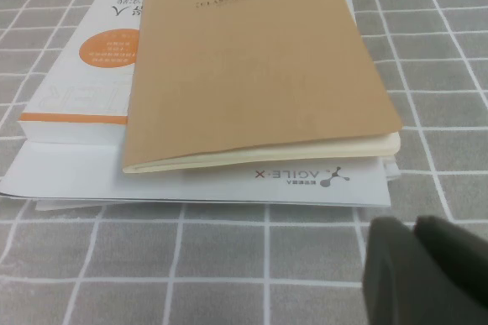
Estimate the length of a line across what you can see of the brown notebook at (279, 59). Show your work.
Real span ≈ 14.0 cm
Edge pixels: (135, 69), (368, 54)
Apparent span = √((368 − 135)² + (69 − 54)²) = 233 px
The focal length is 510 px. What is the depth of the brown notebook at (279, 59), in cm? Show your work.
Depth = focal length × real span / apparent span = 510 × 14.0 / 233 = 30.6 cm
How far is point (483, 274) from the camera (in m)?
0.08
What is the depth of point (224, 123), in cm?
26.8
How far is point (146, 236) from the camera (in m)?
0.28
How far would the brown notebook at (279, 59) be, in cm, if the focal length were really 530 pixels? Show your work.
Depth = focal length × real span / apparent span = 530 × 14.0 / 233 = 31.8 cm
